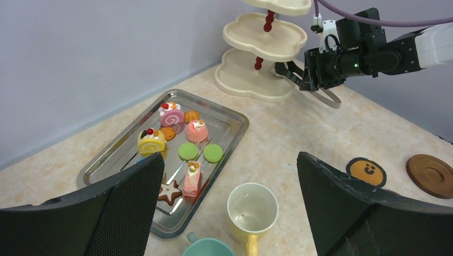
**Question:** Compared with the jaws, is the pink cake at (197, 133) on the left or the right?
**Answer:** Going by the photo, left.

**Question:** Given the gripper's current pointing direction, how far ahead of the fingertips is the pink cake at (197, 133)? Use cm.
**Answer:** That'd be 26.2 centimeters.

